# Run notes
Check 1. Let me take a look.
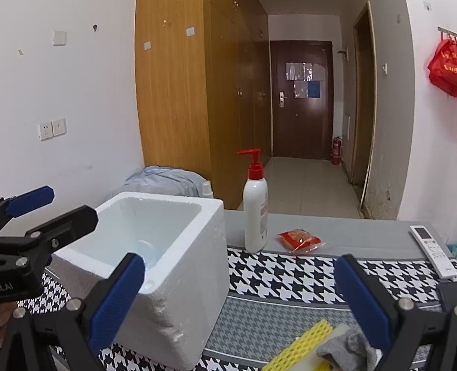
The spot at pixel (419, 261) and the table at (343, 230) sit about 19.9 cm from each other.
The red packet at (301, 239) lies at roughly 42.3 cm from the camera.
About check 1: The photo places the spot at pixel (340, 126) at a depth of 338.1 cm.
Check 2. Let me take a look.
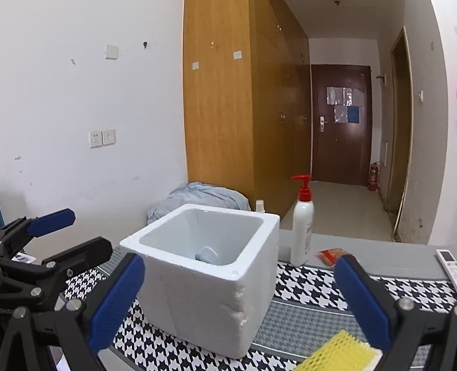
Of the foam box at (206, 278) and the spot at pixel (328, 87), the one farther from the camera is the spot at pixel (328, 87).
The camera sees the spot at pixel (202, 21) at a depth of 144.6 cm.
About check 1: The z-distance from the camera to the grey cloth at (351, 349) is 17.8 cm.
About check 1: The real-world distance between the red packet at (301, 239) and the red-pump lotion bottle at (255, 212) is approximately 11.1 cm.
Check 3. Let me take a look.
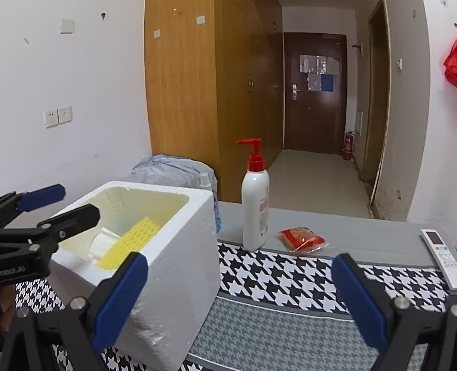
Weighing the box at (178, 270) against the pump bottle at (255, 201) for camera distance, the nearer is the box.
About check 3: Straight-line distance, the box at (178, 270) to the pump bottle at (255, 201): 19.8 cm.
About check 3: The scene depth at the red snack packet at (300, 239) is 39.2 cm.
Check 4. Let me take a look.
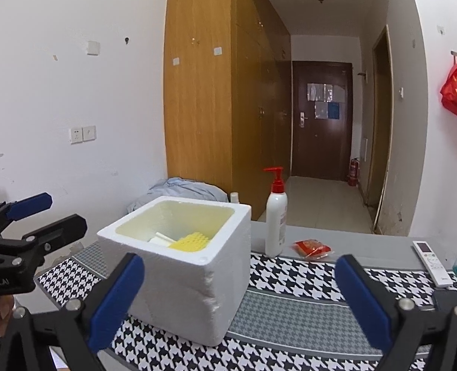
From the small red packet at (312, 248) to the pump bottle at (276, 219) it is 11.2 cm.
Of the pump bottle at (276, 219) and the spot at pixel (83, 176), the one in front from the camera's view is the pump bottle at (276, 219).
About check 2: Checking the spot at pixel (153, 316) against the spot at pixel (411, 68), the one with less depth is the spot at pixel (153, 316).
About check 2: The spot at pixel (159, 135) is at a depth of 154.3 cm.
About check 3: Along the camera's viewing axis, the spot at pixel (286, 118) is 364.6 cm out.
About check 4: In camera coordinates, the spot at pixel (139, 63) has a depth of 137.9 cm.
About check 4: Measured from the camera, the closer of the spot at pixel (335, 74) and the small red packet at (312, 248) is the small red packet at (312, 248).
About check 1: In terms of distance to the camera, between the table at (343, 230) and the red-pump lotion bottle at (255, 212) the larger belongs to the table.
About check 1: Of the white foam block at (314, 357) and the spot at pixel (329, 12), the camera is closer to the white foam block at (314, 357).
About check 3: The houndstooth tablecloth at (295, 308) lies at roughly 28.0 cm from the camera.
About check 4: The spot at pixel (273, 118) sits 256.4 cm from the camera.
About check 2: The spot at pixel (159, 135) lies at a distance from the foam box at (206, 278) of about 147.2 cm.
